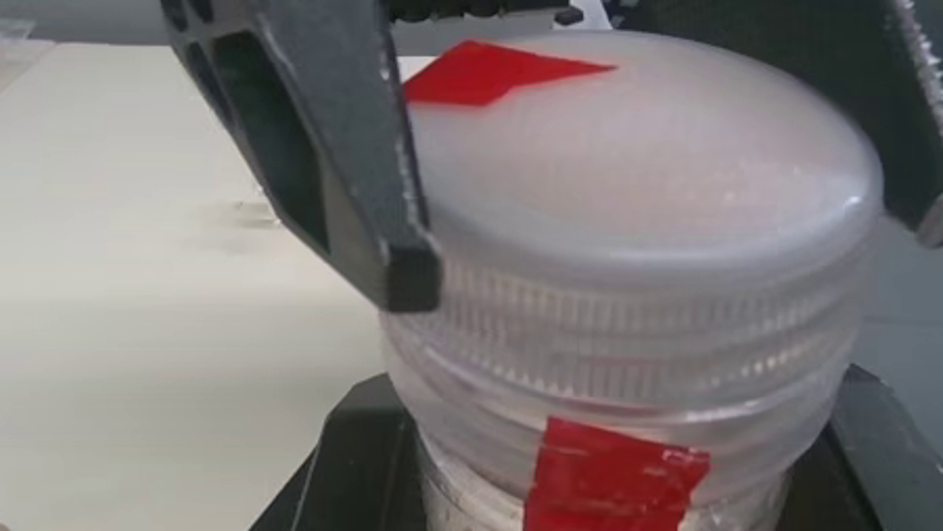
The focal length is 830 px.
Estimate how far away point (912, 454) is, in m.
0.065
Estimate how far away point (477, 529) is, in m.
0.064
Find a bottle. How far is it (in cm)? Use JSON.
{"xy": [563, 527], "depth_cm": 5.7}
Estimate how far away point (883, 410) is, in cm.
6.9
